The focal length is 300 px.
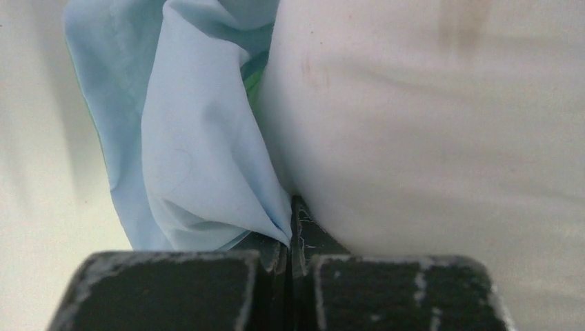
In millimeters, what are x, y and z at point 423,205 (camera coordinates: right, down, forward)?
(56, 17, 128)

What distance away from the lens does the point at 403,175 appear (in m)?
0.126

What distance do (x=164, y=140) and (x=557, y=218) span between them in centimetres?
16.7

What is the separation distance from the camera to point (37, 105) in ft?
0.954

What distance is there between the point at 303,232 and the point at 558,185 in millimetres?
110

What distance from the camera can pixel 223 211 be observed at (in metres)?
0.108

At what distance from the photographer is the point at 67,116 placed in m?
0.307

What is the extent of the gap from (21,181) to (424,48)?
1.163ft

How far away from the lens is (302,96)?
0.130m

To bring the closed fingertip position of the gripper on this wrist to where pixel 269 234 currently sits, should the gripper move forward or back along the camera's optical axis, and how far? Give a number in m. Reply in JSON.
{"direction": "back", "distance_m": 0.056}

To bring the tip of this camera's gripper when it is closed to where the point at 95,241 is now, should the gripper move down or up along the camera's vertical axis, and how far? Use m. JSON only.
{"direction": "down", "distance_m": 0.063}

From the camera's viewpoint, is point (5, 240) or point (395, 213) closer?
point (395, 213)

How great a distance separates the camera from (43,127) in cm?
29.3

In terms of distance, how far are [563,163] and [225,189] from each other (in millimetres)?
135

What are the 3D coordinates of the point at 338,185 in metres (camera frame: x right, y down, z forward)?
(0.019, 0.009, 0.130)

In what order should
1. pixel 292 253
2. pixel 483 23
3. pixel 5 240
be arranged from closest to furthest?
1. pixel 292 253
2. pixel 483 23
3. pixel 5 240

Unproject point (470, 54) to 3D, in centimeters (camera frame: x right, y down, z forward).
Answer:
(7.0, -4.5, 11.7)

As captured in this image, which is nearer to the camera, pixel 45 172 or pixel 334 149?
pixel 334 149

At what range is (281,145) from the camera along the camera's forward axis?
140mm

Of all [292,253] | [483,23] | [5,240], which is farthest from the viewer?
[5,240]

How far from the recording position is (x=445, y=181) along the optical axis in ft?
0.414

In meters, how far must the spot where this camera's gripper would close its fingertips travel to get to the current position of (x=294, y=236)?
0.057

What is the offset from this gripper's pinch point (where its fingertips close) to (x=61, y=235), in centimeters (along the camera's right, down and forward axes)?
(-23.0, 5.2, 14.3)

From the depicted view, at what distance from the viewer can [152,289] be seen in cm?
3.2

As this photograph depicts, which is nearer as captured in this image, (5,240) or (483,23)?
(483,23)

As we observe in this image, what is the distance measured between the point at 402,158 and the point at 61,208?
332mm
